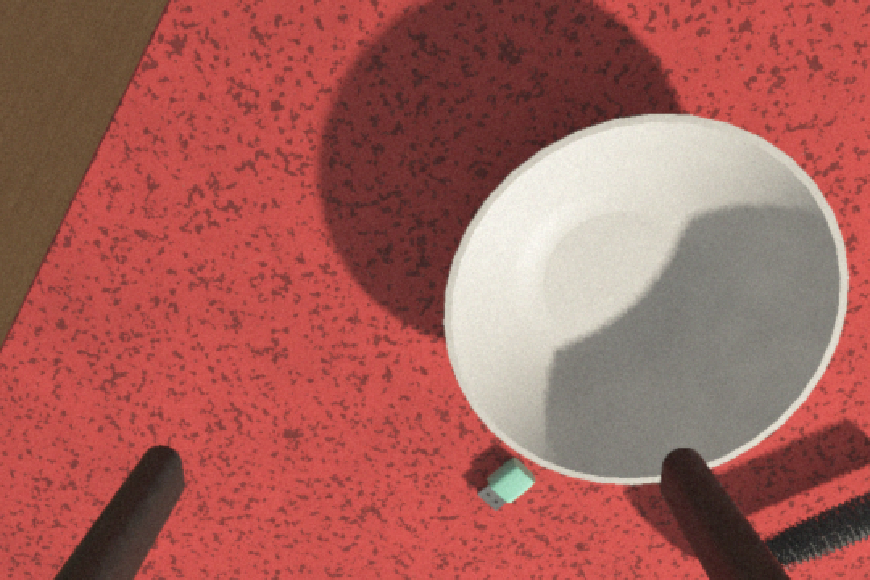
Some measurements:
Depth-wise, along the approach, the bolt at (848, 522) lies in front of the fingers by 18 cm.
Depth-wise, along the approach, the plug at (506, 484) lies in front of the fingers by 19 cm.
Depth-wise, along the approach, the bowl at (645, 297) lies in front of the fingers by 20 cm.
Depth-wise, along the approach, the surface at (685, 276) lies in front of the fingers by 19 cm.
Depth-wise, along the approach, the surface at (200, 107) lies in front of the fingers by 20 cm.
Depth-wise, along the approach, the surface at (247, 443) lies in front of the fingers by 21 cm.
